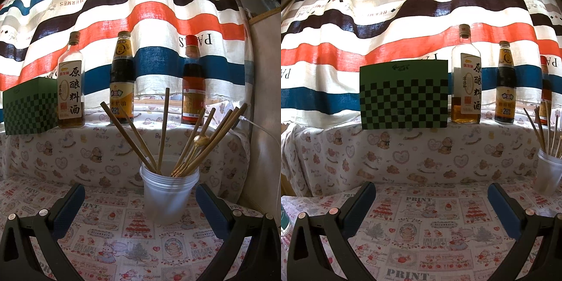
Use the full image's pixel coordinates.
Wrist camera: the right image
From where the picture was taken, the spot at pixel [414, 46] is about 30.1cm away.
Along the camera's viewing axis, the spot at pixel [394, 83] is 22.8cm out.
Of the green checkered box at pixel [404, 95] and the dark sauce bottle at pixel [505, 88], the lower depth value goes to the green checkered box.
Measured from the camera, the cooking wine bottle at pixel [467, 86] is 25.8cm away.
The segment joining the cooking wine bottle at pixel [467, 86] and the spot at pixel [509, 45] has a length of 22.0cm.
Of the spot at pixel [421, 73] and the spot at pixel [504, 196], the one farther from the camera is the spot at pixel [421, 73].
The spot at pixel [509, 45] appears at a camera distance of 24.4cm.
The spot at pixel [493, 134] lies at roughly 27.3cm from the camera.
